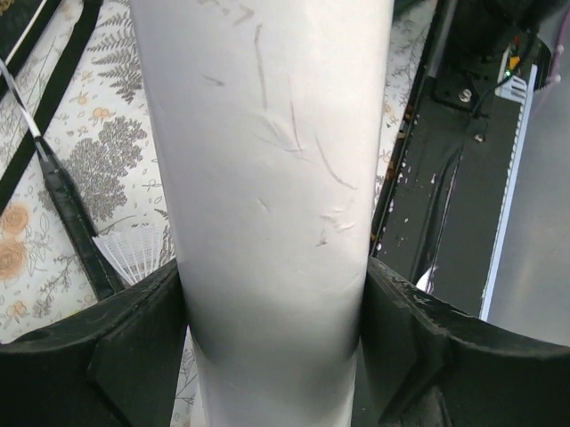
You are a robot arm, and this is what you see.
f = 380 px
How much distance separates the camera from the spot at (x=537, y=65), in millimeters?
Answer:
about 480 millimeters
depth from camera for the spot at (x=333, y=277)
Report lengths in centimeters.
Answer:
about 10.2 centimeters
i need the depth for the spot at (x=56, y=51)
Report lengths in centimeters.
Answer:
about 44.0 centimeters
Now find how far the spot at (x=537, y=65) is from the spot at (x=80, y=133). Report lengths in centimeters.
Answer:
about 55.4 centimeters
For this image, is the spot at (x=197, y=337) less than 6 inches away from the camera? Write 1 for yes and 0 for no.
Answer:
1
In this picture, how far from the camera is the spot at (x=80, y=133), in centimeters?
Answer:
about 41.5 centimeters
